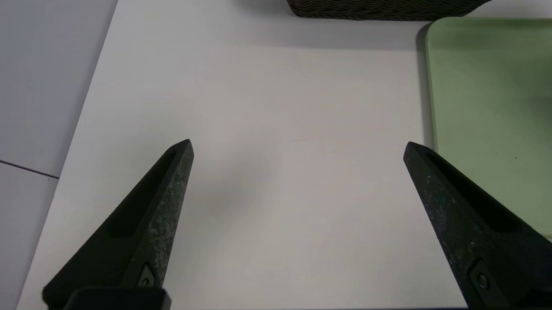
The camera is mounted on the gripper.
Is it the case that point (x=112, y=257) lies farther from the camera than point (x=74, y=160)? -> no
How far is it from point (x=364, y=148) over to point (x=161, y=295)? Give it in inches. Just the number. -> 11.5
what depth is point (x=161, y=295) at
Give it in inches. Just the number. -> 2.3
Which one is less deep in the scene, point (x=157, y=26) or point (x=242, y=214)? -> point (x=242, y=214)
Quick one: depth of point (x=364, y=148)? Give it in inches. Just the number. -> 12.6
